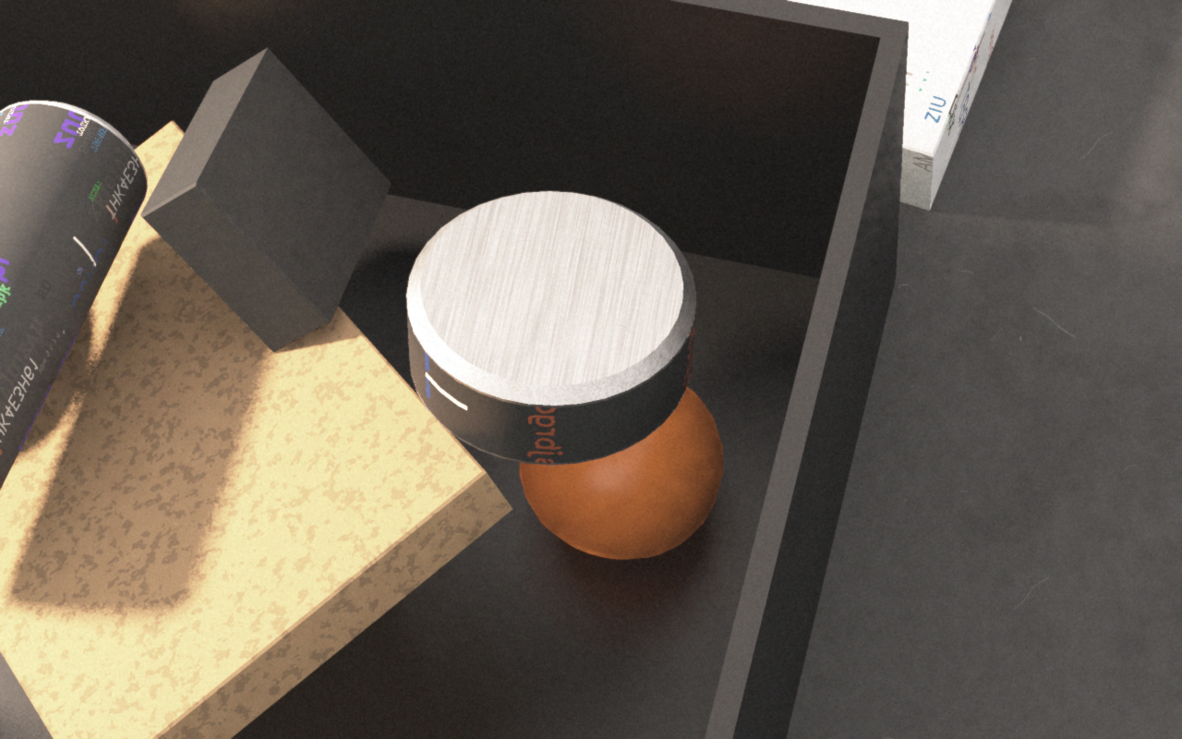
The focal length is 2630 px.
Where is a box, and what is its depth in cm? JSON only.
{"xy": [268, 200], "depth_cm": 80.5}
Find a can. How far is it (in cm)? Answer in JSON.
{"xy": [550, 327], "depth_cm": 75.8}
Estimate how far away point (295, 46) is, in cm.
88.6
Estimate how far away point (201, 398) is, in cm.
82.0
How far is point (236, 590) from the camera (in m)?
0.765
